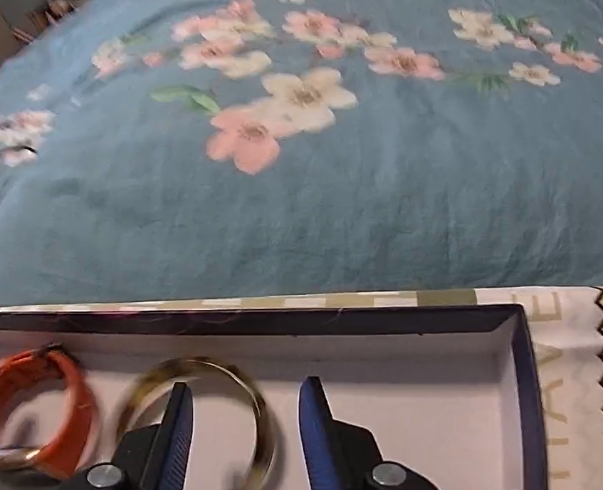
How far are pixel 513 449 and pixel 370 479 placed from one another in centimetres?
6.5

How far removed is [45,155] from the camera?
0.422 meters

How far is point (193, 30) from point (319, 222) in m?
0.386

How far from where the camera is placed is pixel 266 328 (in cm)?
14.4

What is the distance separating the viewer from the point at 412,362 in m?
0.146

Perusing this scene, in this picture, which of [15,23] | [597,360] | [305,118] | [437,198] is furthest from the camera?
[15,23]

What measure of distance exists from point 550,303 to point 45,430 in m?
0.212

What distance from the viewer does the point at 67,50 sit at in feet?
2.790

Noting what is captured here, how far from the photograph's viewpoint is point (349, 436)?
0.301 feet

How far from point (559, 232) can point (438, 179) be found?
3.81 inches

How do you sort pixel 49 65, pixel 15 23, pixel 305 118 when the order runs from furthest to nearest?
pixel 15 23, pixel 49 65, pixel 305 118

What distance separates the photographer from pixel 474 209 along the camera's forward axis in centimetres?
28.8

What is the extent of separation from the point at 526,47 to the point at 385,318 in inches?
19.99

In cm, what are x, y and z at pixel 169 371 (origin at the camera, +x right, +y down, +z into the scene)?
(-5.0, 4.8, 15.6)

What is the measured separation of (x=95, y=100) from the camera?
0.468m

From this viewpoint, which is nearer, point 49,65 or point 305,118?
point 305,118

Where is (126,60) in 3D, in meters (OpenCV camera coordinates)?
(-0.229, -0.259, 0.527)

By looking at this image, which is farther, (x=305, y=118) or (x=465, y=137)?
(x=305, y=118)

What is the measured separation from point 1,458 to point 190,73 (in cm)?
41.5

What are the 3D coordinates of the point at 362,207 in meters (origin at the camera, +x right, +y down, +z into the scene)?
(0.044, -0.027, 0.308)

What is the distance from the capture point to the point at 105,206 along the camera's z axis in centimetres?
35.8

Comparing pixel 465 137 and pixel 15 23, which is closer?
pixel 465 137

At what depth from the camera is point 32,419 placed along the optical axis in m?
0.159
